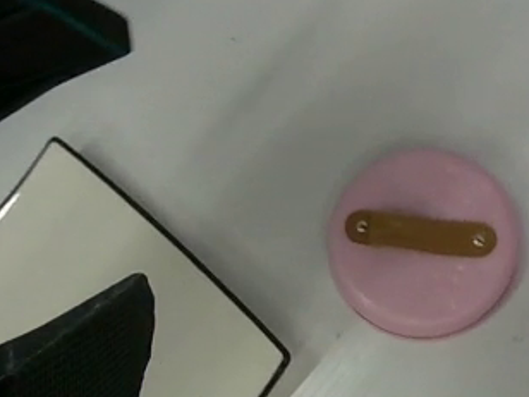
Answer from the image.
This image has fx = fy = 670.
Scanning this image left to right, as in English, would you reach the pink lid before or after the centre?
after
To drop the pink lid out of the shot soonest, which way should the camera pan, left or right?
left
